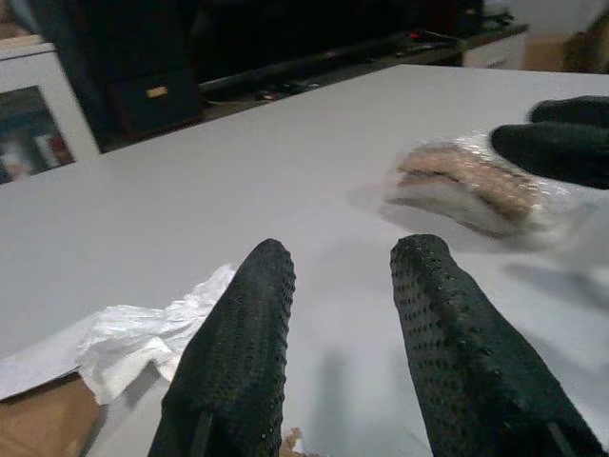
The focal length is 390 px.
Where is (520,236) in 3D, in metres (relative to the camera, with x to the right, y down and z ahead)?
(0.150, 0.006, 0.267)

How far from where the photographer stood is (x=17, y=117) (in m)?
0.891

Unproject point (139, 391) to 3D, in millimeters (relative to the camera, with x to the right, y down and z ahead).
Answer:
(-88, 86, 201)

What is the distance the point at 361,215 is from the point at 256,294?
0.264 meters

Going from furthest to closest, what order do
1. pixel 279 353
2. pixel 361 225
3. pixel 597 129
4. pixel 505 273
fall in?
pixel 361 225, pixel 505 273, pixel 597 129, pixel 279 353

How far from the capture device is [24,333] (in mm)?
256

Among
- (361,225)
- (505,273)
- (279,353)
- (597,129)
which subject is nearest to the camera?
(279,353)

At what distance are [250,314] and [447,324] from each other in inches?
1.36

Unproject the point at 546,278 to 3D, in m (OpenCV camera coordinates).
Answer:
(0.145, 0.030, 0.229)

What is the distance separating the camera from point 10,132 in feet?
2.974

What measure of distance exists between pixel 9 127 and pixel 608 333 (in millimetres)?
1148

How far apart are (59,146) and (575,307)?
110.6 cm

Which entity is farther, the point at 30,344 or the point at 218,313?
the point at 30,344

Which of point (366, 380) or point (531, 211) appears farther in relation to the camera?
point (531, 211)

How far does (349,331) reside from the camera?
0.712 ft

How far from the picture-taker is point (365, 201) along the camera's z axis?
1.156 feet

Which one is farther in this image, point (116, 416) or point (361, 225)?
point (361, 225)

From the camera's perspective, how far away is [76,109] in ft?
3.000

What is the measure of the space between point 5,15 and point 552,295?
133.5cm

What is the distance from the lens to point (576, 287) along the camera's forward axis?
0.722 ft

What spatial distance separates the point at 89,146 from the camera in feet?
3.110

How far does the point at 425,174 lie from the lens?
305 millimetres

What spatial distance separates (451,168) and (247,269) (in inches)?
9.53
